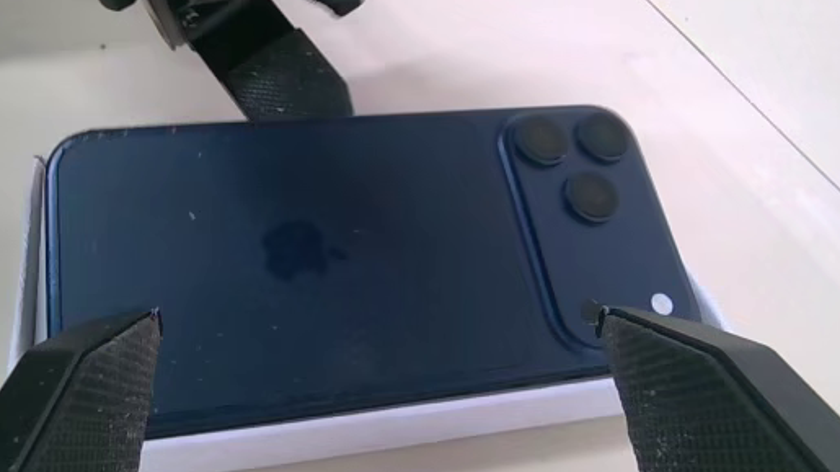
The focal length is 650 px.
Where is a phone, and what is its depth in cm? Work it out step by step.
Position in the image: (344, 265)
Edge pixels: (47, 290), (675, 247)
Size in the image = √((675 - 47)² + (290 - 247)²) = 629 px
Physical size ≈ 15.4 cm
Distance = focal length × physical size / size in the image = 650 × 15.4 / 629 = 15.9 cm
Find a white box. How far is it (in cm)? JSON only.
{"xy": [424, 423], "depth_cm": 15.1}
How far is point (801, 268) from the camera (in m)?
0.23
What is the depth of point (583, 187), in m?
0.17
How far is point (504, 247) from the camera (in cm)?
16.1
